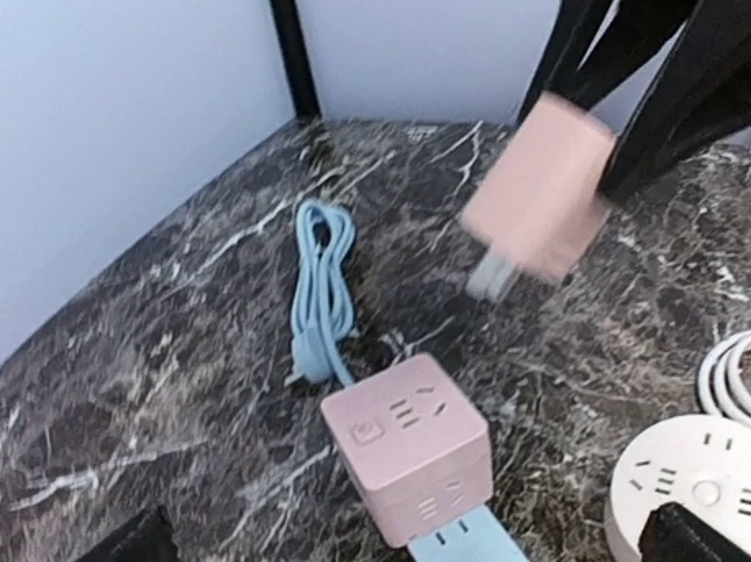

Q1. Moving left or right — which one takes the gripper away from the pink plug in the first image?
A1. left

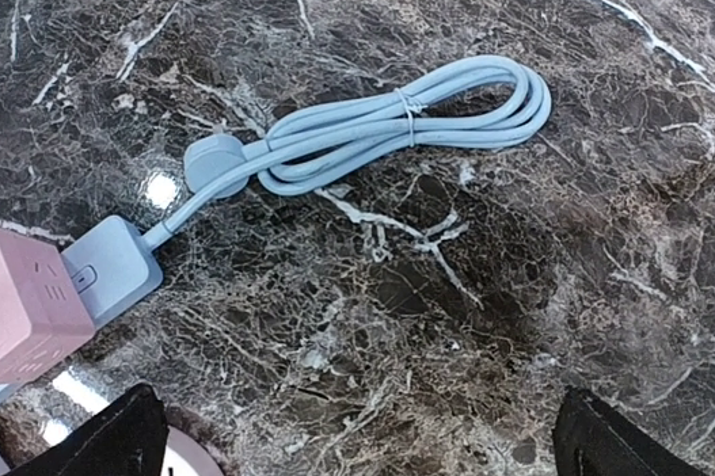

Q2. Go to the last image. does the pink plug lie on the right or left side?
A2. left

